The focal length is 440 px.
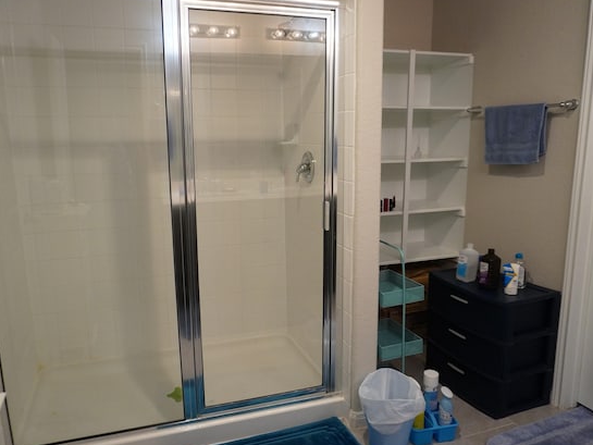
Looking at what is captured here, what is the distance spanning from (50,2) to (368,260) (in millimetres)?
2029

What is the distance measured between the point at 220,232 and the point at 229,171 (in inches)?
15.1

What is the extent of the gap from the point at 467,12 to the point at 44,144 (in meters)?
2.63

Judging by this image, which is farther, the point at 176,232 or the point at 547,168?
the point at 547,168

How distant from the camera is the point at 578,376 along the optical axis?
232 cm

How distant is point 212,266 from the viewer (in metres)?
2.77

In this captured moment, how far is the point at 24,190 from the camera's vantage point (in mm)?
2249

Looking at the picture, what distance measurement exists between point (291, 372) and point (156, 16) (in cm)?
188

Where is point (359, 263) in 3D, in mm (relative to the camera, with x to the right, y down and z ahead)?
(290, 191, 2049)

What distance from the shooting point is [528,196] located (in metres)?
2.49

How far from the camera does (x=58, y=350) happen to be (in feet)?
7.91

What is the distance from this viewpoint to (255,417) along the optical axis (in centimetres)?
208

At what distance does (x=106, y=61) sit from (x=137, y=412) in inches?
71.4

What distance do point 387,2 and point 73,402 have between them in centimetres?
301

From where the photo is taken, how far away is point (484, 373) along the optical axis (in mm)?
2303

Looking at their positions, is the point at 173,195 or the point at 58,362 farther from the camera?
the point at 58,362

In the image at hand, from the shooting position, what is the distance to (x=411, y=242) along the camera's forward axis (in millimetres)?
3255

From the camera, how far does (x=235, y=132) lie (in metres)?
2.71

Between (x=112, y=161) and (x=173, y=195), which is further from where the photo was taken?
(x=112, y=161)

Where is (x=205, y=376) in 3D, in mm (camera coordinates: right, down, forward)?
(-462, 780, 2202)

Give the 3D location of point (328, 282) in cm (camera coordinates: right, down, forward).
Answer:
(16, 30, 223)
